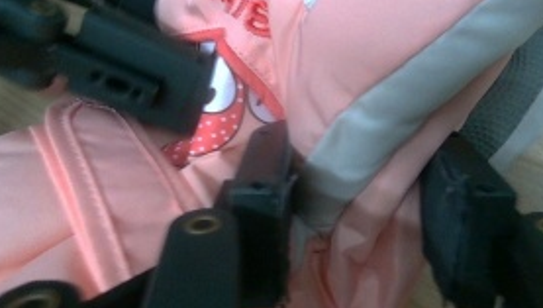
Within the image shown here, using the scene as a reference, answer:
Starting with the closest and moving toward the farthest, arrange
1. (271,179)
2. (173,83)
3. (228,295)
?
(228,295)
(271,179)
(173,83)

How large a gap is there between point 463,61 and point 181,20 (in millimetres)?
72

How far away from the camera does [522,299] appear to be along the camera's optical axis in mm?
61

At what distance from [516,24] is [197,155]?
7.4cm

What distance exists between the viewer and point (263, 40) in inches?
3.91

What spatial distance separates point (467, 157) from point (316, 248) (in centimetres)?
3.7

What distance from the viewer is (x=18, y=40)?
103 mm

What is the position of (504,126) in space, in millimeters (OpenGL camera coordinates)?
(63, 7, -109)

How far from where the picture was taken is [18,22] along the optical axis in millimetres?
100

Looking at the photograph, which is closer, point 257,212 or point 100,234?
point 257,212

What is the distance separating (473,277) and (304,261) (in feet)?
0.113

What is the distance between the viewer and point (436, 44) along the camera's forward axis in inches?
2.56

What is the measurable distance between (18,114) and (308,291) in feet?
0.575

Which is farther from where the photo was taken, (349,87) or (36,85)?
(36,85)

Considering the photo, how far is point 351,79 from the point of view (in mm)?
75

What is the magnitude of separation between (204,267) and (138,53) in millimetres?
54

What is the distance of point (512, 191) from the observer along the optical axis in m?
0.068

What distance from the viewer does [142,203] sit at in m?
0.101

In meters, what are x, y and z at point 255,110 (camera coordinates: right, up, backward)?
(-0.003, 0.010, -0.101)

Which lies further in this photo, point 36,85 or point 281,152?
point 36,85

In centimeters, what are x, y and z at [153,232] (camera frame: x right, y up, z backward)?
(-2.6, -1.7, -9.7)

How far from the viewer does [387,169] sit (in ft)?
0.274

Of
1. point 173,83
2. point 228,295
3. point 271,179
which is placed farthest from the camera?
point 173,83
